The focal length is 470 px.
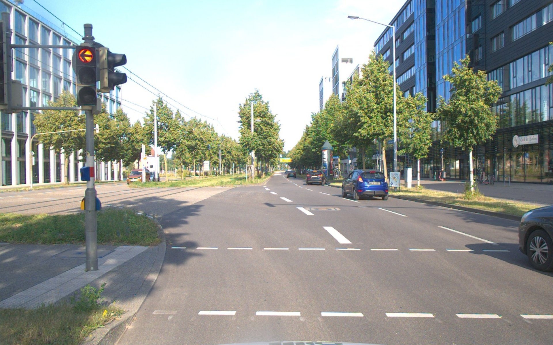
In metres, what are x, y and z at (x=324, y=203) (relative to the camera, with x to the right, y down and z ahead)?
(1.83, 1.38, 19.56)

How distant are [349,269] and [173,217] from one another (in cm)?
817

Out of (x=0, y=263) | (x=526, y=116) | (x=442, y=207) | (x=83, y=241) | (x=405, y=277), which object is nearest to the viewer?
(x=405, y=277)

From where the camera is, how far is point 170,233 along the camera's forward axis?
35.9ft

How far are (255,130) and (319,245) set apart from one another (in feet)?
172

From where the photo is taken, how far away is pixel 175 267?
23.7 ft

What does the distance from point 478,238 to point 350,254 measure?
369 cm

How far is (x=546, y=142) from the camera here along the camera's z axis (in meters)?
39.0

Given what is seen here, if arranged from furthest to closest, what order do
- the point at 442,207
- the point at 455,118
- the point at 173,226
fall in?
the point at 455,118
the point at 442,207
the point at 173,226

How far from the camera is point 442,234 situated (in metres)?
10.8

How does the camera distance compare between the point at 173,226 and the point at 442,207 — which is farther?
the point at 442,207

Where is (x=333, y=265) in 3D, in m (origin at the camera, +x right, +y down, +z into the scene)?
(0.83, 1.46, 7.45)

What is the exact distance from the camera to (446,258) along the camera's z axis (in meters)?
8.03

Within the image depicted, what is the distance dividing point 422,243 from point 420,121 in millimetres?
21846

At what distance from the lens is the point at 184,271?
23.1 feet

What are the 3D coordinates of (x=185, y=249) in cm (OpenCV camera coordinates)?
(-183, 145, 885)

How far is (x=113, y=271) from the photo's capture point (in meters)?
6.79

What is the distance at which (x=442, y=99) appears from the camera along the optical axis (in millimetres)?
21435

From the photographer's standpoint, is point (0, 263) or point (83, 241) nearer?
point (0, 263)

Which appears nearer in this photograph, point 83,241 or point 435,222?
point 83,241

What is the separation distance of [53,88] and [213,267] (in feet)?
265

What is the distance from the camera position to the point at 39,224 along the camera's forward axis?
39.7 feet

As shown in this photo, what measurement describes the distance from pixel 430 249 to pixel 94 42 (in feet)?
22.4
